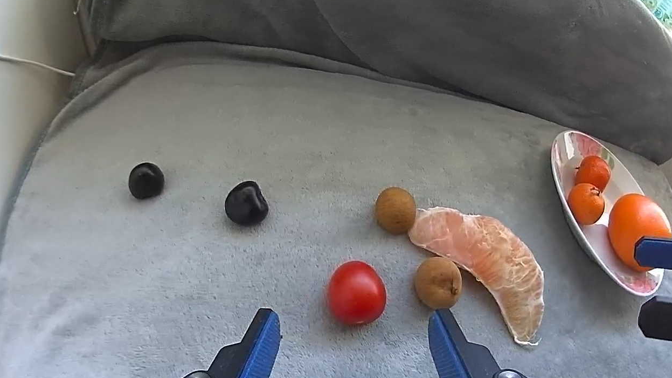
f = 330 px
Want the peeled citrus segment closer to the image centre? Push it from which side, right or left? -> Right
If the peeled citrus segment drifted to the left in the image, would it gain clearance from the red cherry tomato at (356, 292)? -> No
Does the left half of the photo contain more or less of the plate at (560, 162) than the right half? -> Less
